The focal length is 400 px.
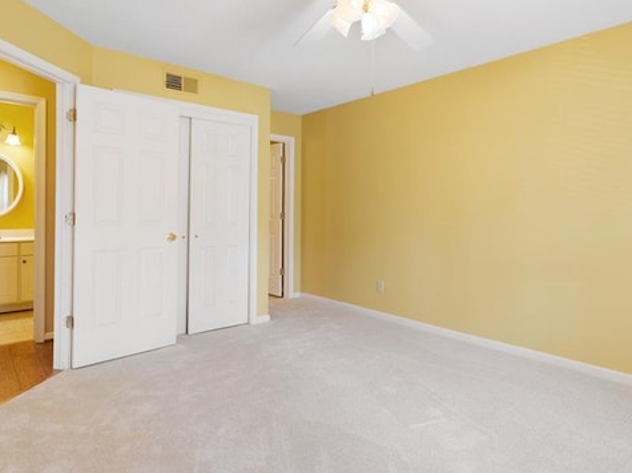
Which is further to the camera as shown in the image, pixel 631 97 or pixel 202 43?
pixel 202 43

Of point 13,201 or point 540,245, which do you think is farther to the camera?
point 13,201

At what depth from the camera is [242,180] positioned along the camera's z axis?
4207mm

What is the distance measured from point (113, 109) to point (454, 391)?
10.6 feet

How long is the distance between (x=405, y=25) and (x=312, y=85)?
2057 millimetres

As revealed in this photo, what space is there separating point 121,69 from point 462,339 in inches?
151

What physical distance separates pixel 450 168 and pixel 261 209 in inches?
78.4

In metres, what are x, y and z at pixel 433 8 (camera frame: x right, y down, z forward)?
(0.75, -1.46, 2.48)

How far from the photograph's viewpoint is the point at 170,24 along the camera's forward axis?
9.27 ft

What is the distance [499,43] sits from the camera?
2979 mm

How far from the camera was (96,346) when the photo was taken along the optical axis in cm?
319

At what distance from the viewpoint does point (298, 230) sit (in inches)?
219

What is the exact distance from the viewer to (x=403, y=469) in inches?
73.0

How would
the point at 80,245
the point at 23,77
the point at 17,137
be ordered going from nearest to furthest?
1. the point at 80,245
2. the point at 23,77
3. the point at 17,137

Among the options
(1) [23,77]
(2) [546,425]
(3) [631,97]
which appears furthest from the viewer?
(1) [23,77]

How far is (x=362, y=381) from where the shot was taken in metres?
2.80

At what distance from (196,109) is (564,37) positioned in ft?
10.4

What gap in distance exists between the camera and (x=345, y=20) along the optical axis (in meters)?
2.14

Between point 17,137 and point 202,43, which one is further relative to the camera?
point 17,137

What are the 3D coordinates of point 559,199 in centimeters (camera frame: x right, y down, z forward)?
(189, -29, 303)

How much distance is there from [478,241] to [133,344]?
3.07 meters

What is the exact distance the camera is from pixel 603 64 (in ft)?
8.97

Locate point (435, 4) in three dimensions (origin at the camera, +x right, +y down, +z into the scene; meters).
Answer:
(0.75, -1.46, 2.42)
